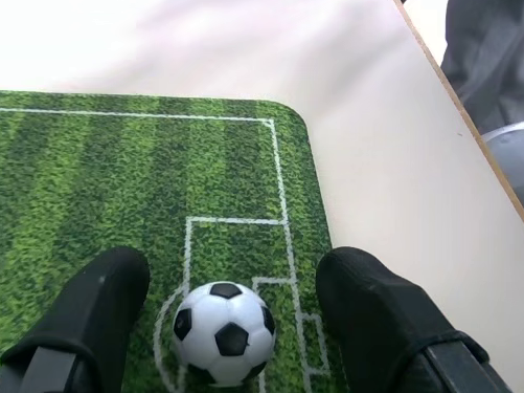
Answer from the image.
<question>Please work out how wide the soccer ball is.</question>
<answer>2.2 cm</answer>
